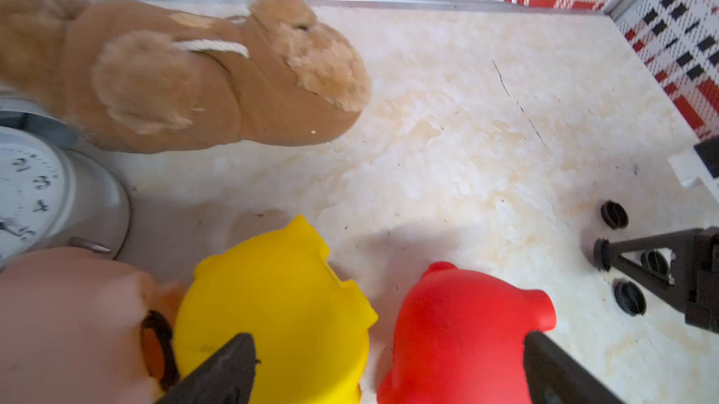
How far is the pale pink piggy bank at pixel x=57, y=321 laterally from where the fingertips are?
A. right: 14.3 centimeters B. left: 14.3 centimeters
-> B. left: 14.3 centimeters
